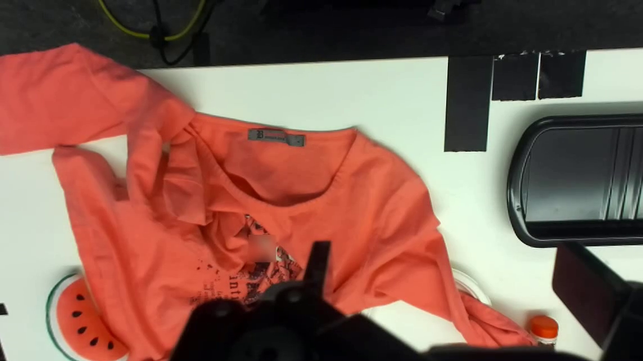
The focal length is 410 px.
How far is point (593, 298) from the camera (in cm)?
13.2
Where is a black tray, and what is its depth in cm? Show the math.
Location: (519, 185)
Edge pixels: (612, 114), (615, 245)
Span in the image = √((615 − 612)² + (245 − 114)²) = 131 px
Real span ≈ 15.3 cm
Distance from the camera = focal length × real span ÷ span in the image = 410 × 15.3 ÷ 131 = 47.9 cm
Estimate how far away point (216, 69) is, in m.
0.459
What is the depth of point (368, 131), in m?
0.478
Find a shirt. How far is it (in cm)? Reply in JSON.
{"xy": [365, 179], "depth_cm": 48.9}
